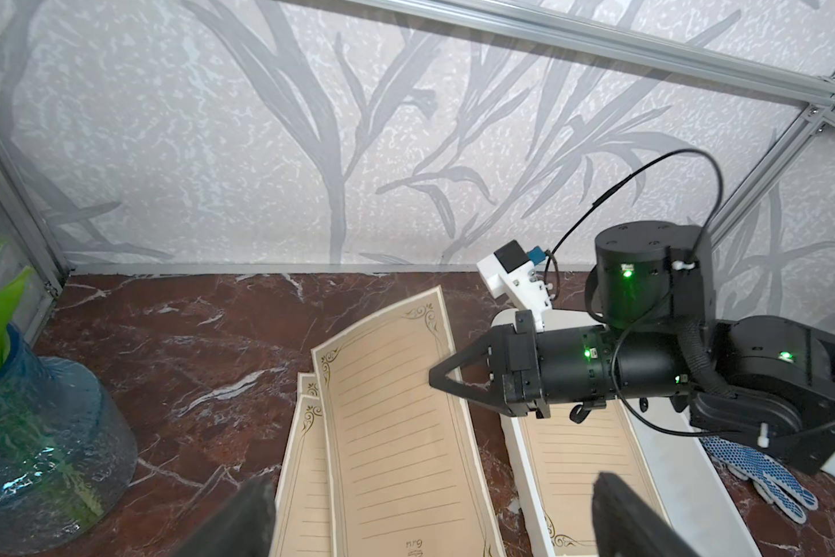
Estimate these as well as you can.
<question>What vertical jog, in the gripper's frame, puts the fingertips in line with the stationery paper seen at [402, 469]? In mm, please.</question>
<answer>The gripper should go 228 mm down.</answer>
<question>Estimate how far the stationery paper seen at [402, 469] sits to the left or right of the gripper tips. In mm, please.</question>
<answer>Around 28 mm left.</answer>
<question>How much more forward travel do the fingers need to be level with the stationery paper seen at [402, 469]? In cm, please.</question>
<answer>Close to 18.4 cm.</answer>
